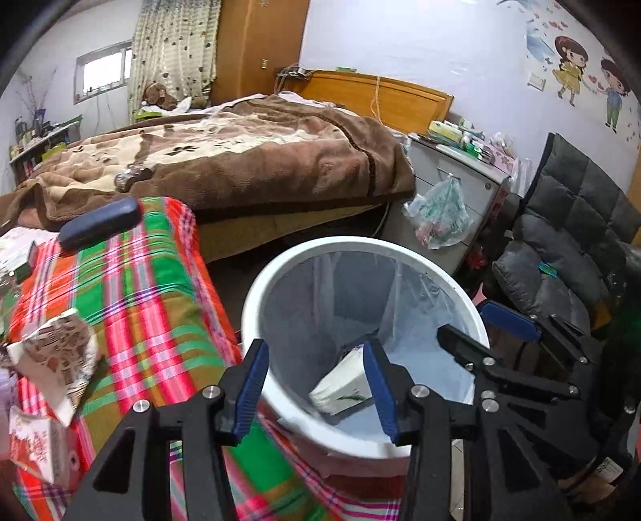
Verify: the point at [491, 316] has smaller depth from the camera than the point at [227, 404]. No
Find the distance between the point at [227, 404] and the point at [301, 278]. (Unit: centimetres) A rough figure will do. 21 cm
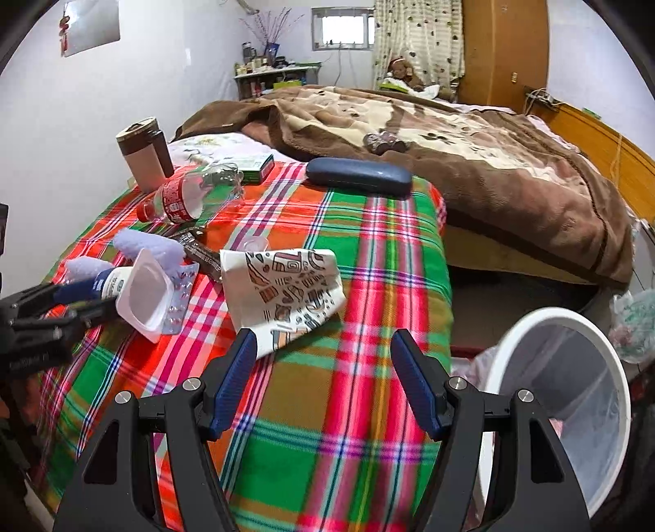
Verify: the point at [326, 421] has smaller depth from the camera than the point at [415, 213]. Yes
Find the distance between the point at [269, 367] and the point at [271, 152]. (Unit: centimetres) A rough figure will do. 61 cm
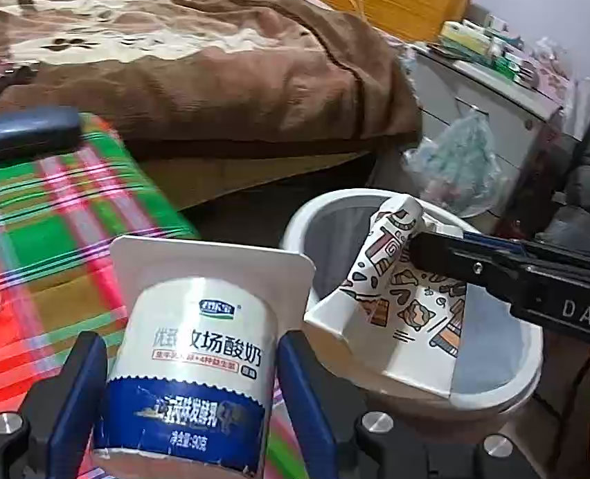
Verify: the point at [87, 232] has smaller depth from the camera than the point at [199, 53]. Yes
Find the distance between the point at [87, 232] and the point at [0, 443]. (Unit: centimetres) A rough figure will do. 23 cm
